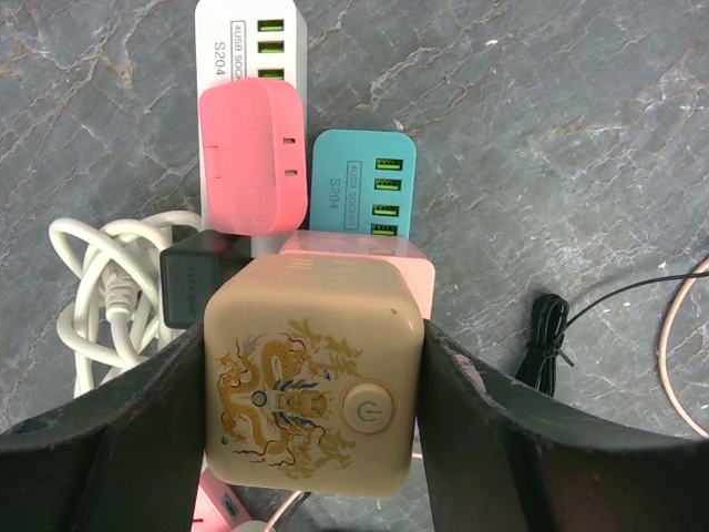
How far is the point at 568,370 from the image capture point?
27.5 cm

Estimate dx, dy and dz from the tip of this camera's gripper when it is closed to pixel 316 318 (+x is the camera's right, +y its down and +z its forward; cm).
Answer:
(0.4, -0.6, -3.2)

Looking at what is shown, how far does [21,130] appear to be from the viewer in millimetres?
263

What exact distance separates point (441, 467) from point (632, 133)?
0.705ft

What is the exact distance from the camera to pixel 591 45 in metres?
0.24

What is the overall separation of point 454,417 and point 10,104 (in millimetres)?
299

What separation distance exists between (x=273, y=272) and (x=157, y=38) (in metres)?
0.19

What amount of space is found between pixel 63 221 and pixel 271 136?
11.3 centimetres

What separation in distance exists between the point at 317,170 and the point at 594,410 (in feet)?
0.67

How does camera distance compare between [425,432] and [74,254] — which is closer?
[425,432]

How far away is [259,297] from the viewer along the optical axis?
11.7 centimetres

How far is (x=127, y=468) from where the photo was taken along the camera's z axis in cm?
7.2

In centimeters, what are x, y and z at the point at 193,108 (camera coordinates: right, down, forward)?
(-8.8, -8.6, 25.6)

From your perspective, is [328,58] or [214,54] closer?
[214,54]

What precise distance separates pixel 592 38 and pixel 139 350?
0.27 m

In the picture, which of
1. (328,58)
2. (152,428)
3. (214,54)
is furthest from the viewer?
(328,58)

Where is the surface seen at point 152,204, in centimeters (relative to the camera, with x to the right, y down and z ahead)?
(-11.7, -3.5, 26.8)

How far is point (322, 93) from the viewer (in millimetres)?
251

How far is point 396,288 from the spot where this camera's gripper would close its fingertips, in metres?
0.03

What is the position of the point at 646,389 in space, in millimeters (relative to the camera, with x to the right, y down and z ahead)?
(160, 68, 274)

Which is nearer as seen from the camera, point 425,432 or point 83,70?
point 425,432

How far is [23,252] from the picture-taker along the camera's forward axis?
0.910ft

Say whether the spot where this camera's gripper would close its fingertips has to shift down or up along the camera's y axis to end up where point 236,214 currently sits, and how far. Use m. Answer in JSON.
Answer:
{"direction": "up", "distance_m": 0.042}

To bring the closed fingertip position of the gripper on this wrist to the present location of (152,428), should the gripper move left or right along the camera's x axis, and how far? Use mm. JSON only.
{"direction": "left", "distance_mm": 23}

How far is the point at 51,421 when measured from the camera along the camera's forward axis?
0.07m

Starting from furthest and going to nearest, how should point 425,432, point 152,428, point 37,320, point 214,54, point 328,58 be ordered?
point 37,320 > point 328,58 > point 214,54 > point 425,432 > point 152,428

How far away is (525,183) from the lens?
0.838 ft
